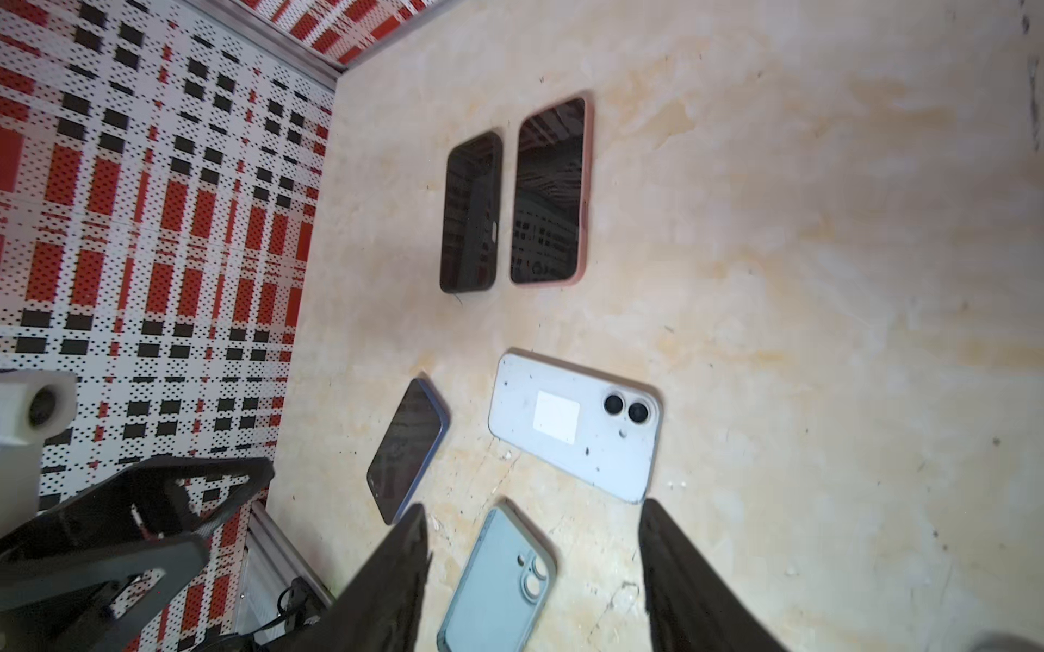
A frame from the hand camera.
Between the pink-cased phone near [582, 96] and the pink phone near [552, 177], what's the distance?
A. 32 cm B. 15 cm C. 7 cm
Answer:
C
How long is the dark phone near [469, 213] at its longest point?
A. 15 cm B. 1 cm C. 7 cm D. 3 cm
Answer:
A
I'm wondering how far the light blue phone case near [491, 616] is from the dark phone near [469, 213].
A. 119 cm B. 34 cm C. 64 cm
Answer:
B
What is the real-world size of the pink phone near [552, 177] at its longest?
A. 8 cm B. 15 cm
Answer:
B
